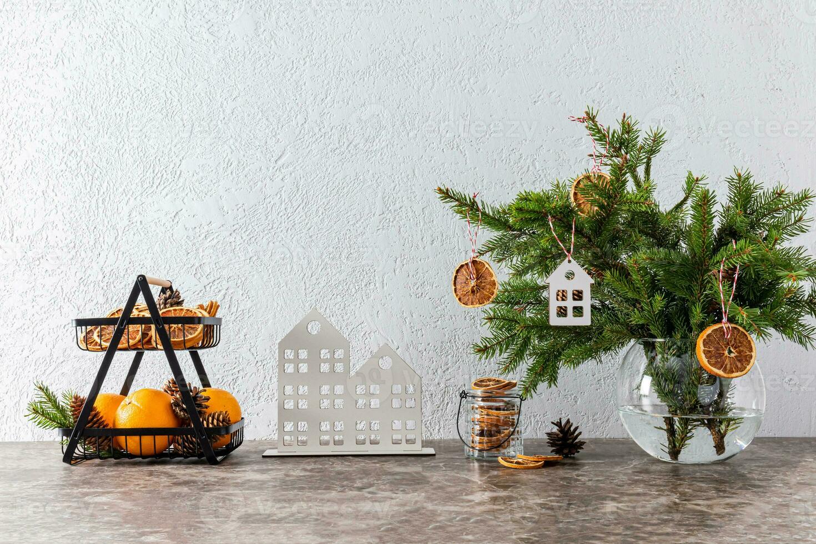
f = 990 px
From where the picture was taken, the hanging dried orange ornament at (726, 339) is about 108 cm away.
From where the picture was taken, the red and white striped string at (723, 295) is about 111 cm away.
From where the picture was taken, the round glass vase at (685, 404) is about 114 cm away.
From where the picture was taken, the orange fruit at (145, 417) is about 122 cm away.
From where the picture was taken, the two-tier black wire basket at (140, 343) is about 124 cm away.
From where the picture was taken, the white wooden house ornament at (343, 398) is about 127 cm away.
